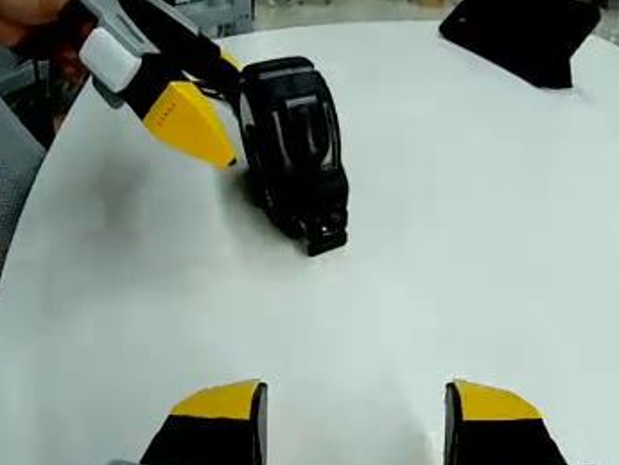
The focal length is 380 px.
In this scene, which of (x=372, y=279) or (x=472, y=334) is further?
(x=372, y=279)

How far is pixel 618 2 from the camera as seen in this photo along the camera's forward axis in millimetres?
3281

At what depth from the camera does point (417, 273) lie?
0.201 m

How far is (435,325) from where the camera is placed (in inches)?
6.97

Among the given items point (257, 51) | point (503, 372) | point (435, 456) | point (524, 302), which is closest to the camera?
point (435, 456)

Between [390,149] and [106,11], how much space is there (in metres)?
0.219

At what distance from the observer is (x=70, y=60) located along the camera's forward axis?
0.619ft

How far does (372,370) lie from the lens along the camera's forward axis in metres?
0.163

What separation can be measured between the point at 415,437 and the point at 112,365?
0.472 ft

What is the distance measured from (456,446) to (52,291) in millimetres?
225

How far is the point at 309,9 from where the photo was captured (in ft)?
10.113

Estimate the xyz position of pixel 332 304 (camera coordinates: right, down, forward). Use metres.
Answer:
(0.011, 0.036, 0.189)

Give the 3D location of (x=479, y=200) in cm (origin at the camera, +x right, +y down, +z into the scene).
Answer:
(11.6, -2.1, 24.0)

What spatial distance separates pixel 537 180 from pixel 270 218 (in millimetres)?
203

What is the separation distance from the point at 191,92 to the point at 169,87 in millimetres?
11

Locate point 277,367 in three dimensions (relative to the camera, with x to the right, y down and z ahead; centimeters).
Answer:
(-1.6, 6.1, 16.6)

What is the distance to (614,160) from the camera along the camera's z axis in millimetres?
276

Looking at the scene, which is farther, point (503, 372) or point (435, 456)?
point (503, 372)

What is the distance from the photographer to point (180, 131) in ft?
0.518

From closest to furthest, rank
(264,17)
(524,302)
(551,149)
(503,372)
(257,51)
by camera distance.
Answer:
(503,372) < (524,302) < (551,149) < (257,51) < (264,17)

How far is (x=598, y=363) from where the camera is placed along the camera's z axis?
0.149m

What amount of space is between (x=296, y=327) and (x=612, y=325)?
17.8cm

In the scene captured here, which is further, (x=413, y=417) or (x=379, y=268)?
(x=379, y=268)
